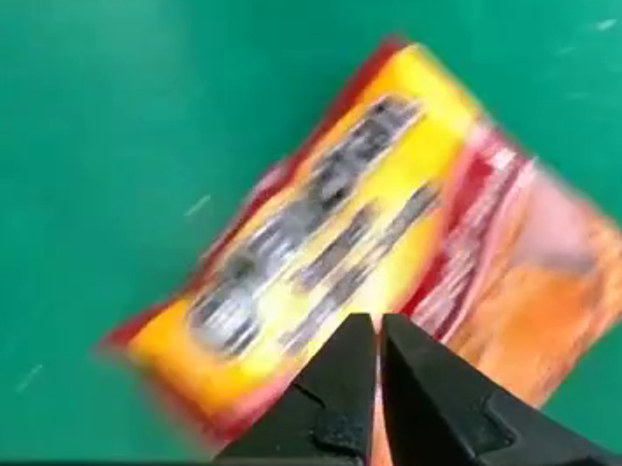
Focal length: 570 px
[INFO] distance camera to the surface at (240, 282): 17 cm
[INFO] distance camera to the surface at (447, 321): 17 cm
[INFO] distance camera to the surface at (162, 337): 16 cm
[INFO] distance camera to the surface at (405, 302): 17 cm
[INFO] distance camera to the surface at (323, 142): 18 cm
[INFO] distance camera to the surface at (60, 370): 19 cm
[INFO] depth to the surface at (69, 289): 20 cm
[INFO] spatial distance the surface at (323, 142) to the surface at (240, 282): 5 cm
